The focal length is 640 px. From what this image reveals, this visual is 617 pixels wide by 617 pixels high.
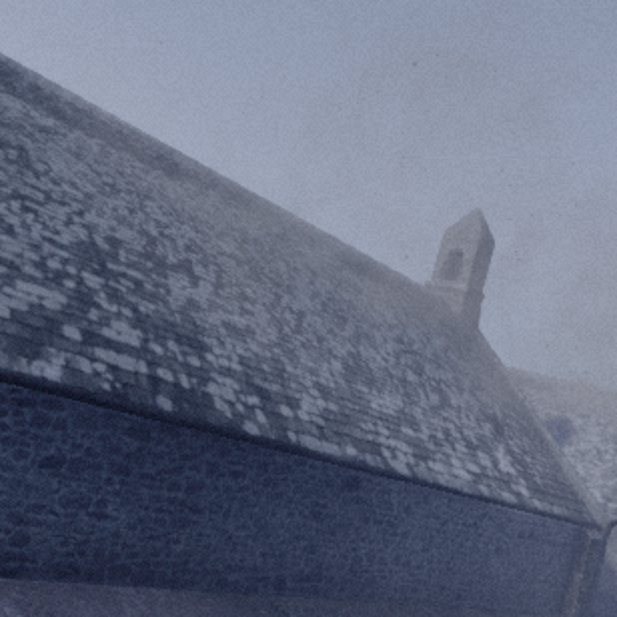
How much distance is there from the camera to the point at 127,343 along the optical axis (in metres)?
10.8

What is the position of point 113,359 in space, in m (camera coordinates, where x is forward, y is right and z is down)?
(10.33, -3.27, 0.84)

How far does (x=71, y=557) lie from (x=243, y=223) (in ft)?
34.3

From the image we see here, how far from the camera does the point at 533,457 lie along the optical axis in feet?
74.8

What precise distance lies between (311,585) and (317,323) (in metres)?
6.11

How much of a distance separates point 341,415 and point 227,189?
7.62m

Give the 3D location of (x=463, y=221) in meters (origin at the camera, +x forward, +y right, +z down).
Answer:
(28.33, 6.25, -3.79)

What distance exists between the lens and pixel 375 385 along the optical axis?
17.3 m

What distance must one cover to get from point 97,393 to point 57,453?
3.51ft

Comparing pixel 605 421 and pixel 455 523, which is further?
pixel 605 421

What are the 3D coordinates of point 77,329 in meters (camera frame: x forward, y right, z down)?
(10.08, -3.81, 0.35)

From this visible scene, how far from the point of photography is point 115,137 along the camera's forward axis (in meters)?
15.7

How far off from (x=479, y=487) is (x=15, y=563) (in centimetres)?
1231

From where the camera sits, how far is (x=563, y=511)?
70.7 feet

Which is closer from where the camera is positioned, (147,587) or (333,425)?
(147,587)

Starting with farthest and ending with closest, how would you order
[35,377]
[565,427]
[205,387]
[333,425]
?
[565,427] > [333,425] > [205,387] > [35,377]

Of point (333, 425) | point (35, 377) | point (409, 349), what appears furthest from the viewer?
point (409, 349)

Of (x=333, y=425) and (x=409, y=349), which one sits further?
(x=409, y=349)

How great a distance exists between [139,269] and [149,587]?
18.8 ft

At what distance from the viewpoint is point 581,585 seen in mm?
22356

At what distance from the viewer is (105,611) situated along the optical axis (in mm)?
9480

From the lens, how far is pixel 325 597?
47.1 feet

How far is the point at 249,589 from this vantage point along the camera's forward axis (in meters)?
12.8
